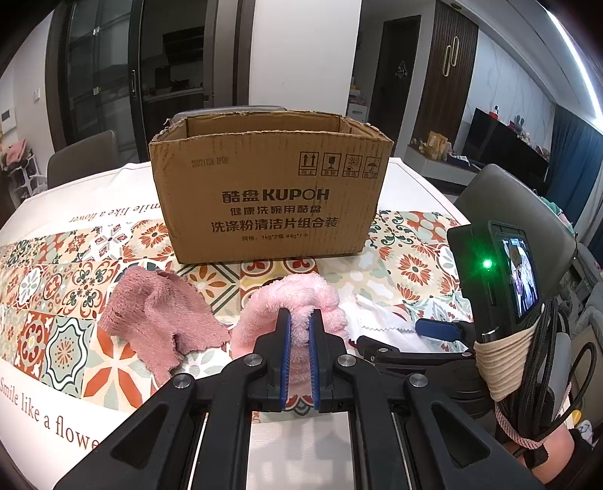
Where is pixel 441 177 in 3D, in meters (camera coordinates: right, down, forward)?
(1.509, -0.747, 2.112)

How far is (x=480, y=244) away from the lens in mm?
88

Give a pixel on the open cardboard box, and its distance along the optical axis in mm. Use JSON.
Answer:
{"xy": [270, 196], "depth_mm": 218}

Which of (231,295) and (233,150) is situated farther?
(231,295)

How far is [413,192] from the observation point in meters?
0.481

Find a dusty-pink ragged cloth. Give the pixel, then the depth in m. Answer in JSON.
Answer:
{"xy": [162, 317], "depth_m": 0.180}

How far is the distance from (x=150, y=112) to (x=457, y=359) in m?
3.786

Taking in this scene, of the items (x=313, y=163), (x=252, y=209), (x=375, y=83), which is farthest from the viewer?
(x=375, y=83)

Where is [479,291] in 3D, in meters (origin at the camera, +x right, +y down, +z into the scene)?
(0.087, 0.021, 0.088)

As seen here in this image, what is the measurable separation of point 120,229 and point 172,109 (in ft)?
10.692

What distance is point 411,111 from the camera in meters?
2.116

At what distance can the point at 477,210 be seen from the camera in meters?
0.492

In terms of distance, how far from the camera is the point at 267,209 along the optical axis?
228mm

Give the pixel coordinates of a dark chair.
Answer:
(522, 215)

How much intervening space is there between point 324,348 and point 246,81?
1.420 meters

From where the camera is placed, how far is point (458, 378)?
0.273 feet

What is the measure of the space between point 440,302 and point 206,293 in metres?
0.284

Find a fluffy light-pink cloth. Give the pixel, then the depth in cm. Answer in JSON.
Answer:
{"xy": [291, 298], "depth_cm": 12.1}

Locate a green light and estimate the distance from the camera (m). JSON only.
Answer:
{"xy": [488, 264], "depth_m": 0.084}

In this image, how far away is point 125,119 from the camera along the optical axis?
1082 mm

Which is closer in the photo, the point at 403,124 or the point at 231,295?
the point at 231,295

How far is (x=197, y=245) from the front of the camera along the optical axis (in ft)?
0.790
